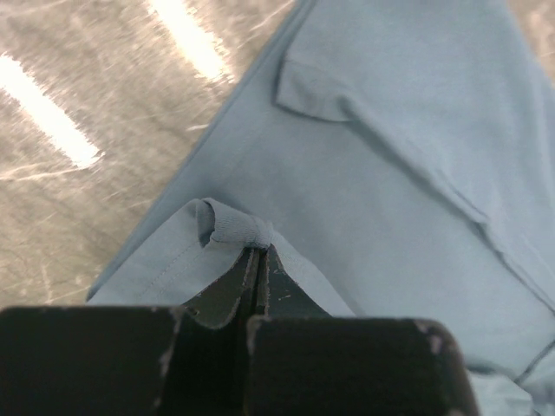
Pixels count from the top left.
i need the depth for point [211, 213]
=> roughly 0.174 m
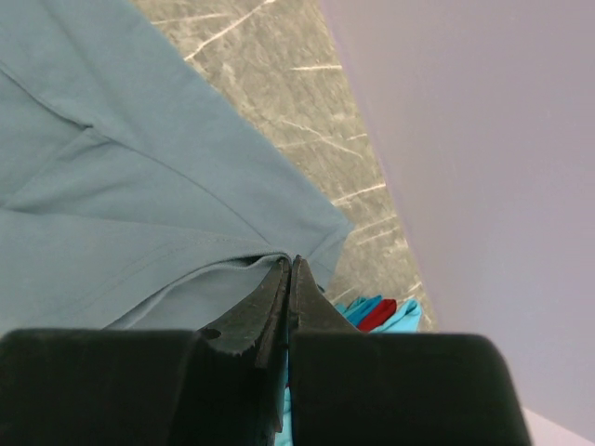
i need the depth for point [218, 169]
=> roughly 0.335 m
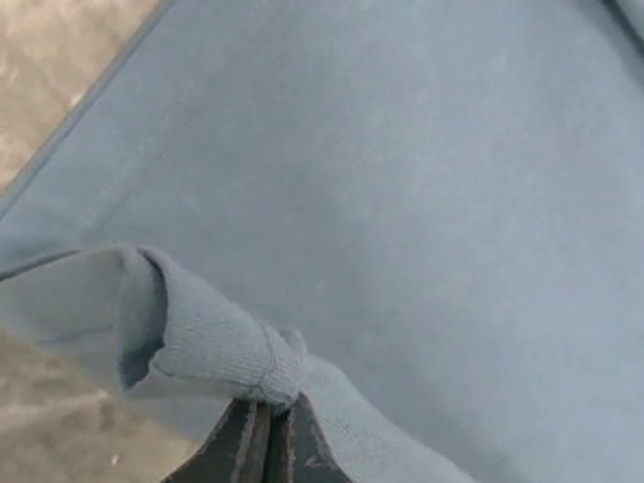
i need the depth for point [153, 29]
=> roughly 0.222 m
